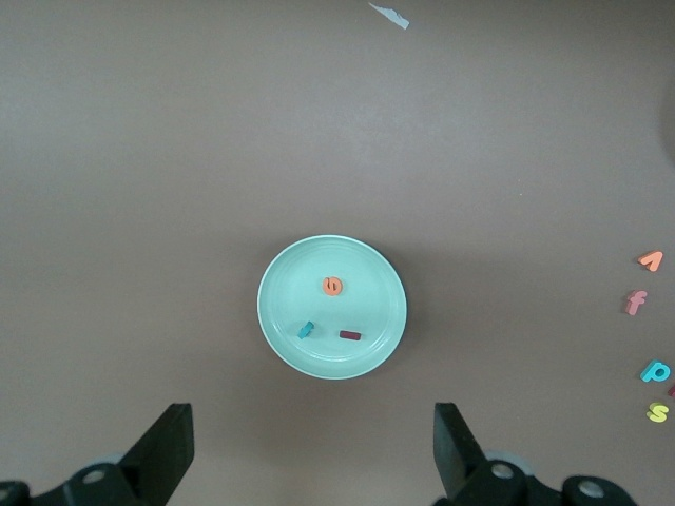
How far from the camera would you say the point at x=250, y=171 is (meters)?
About 0.535 meters from the camera.
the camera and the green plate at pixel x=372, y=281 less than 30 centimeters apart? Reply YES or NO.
NO.
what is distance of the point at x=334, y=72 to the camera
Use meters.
0.501 meters from the camera.
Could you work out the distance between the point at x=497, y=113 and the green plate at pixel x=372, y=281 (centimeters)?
Looks like 25.8 centimeters.
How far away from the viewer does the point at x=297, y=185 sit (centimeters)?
53.2 centimeters or so.
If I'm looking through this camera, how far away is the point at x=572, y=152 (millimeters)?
Close to 490 millimeters.
